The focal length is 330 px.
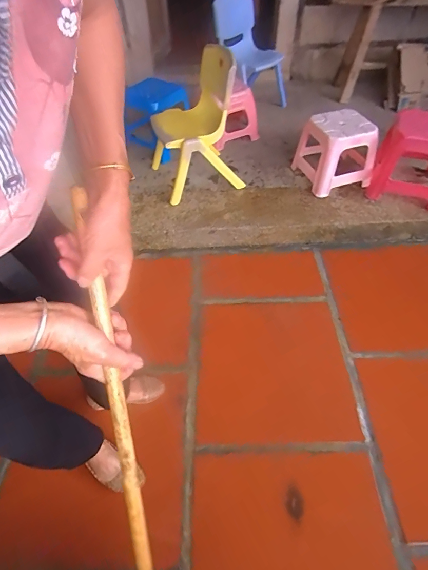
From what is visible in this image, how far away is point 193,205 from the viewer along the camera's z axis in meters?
1.386

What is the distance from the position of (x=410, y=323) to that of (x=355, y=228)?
2.376ft

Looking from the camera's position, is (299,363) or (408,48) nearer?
(299,363)

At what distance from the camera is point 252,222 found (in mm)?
1323

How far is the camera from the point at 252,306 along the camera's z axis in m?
1.262

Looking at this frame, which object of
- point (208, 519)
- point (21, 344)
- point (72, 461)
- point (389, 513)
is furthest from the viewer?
point (208, 519)

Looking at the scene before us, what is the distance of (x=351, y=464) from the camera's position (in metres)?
0.897

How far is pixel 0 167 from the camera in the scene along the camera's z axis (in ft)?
0.664

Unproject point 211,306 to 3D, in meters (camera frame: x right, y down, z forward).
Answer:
(-0.011, 0.086, 1.306)

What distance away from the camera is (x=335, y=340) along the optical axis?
44.13 inches

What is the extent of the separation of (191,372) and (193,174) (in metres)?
0.902

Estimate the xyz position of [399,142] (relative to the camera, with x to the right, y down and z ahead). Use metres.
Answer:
(0.681, -0.523, 1.218)

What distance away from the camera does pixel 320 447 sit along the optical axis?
933 millimetres

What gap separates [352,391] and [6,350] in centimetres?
95.2

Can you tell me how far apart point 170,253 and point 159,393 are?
0.565 meters

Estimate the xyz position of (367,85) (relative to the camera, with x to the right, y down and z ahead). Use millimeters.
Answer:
(875, -1138, 1889)

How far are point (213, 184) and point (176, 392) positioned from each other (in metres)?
0.919

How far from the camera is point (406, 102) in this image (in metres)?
1.677

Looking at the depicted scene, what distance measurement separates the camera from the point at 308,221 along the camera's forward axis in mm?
1348

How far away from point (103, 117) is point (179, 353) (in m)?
0.881

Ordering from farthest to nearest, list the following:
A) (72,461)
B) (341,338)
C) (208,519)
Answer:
(341,338), (208,519), (72,461)

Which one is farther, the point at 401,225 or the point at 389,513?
the point at 401,225

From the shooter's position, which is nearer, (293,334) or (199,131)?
(293,334)
